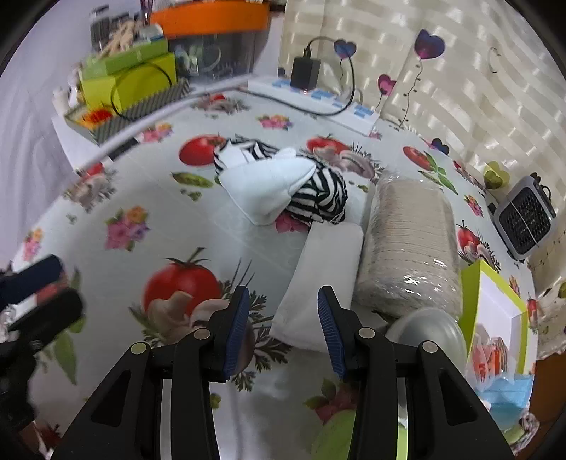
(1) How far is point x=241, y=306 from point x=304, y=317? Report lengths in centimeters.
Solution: 5.3 cm
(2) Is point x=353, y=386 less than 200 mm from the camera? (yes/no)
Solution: Yes
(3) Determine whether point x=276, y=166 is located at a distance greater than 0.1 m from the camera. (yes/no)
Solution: Yes
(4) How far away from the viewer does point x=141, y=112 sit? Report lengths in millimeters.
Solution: 286 mm
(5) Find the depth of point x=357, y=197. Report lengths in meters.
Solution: 0.229 m
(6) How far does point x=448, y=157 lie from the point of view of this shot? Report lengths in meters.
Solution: 0.353 m
